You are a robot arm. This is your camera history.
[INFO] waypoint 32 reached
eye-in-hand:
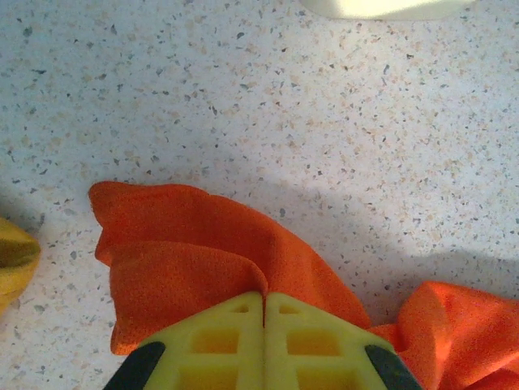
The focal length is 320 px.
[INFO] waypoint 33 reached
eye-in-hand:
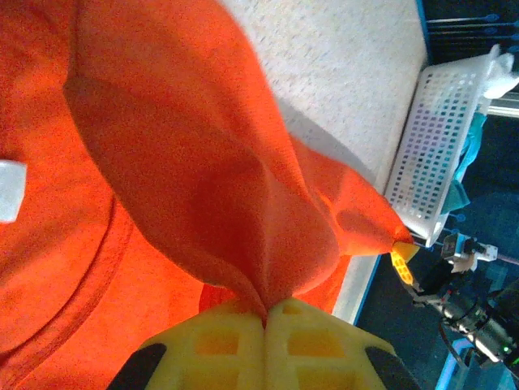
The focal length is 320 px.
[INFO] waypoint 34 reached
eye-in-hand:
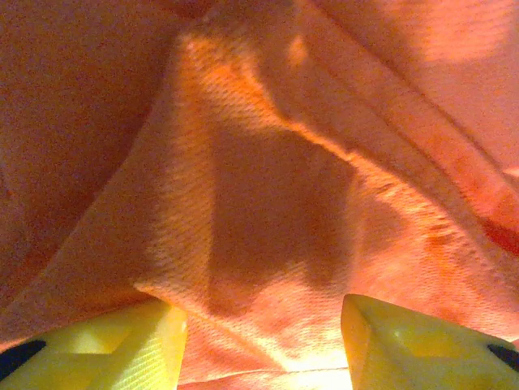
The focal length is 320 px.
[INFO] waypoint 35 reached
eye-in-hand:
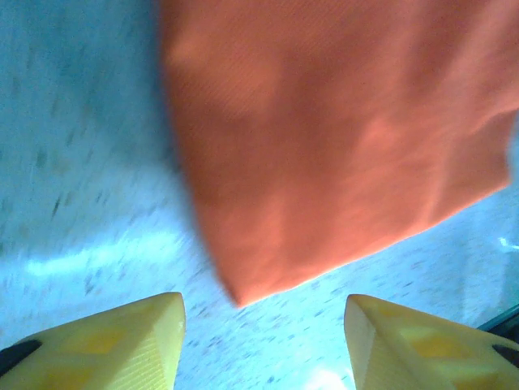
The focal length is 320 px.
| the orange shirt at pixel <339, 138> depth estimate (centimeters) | 13.0 |
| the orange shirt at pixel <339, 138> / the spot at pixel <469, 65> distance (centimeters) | 8.3 |
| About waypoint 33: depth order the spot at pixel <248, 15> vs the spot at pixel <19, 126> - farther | spot at pixel <248, 15> |
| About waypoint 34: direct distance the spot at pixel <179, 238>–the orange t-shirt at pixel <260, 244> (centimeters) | 2.4 |
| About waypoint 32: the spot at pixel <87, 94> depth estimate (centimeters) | 13.9 |
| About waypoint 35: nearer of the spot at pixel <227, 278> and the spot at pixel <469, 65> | spot at pixel <227, 278> |
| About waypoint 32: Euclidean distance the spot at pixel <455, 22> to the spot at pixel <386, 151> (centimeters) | 9.6 |
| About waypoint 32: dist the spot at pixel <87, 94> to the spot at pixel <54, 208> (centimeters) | 5.2 |
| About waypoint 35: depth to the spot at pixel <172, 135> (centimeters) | 11.9 |
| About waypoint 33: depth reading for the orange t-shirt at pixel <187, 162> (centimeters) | 14.8 |
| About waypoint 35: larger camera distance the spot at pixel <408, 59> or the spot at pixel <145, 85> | spot at pixel <408, 59> |
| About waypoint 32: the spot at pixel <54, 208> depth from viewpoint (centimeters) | 13.6 |
